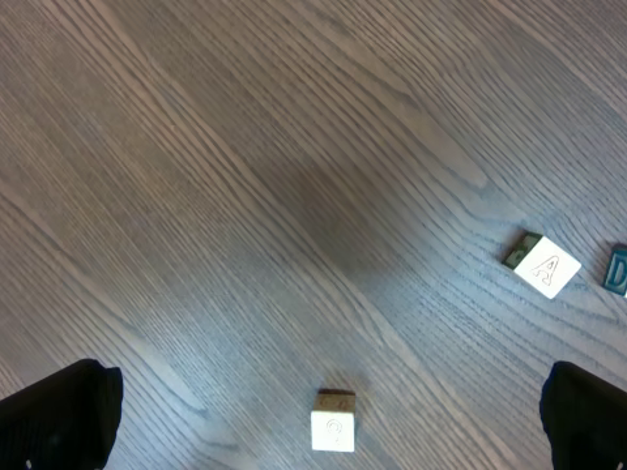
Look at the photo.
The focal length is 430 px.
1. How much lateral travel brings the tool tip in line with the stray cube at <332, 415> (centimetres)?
Right: 1.3 centimetres.
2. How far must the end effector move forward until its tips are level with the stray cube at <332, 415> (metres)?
0.143 metres.
